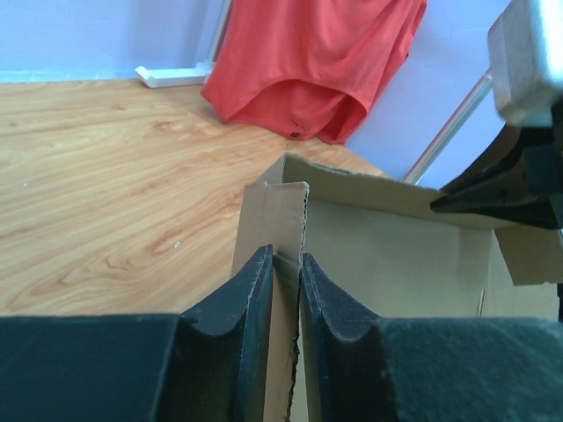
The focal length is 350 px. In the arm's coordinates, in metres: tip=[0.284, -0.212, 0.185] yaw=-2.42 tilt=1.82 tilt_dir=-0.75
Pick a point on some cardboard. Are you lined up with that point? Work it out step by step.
Cardboard: pixel (407, 259)
Going straight down, the gripper lands at: (285, 256)
Error right in the image: about 0.123 m
Error up in the image: about 0.099 m
Image right, in the arm's axes = (cos(yaw), sin(yaw)) = (cos(-2.42), sin(-2.42)) = (-0.751, -0.661)
Image up, in the arm's axes = (-sin(yaw), cos(yaw)) = (0.661, -0.751)
Move = error right * image right + error up * image up = 0.123 * (-0.751, -0.661) + 0.099 * (0.661, -0.751) = (-0.027, -0.156) m
Goal = tip + move = (0.284, -0.212) + (-0.027, -0.156) = (0.257, -0.368) m
Length of the move = sqrt((-0.027)^2 + (-0.156)^2) = 0.158 m
Lined up (within 0.02 m)? 0.158 >= 0.02, so no
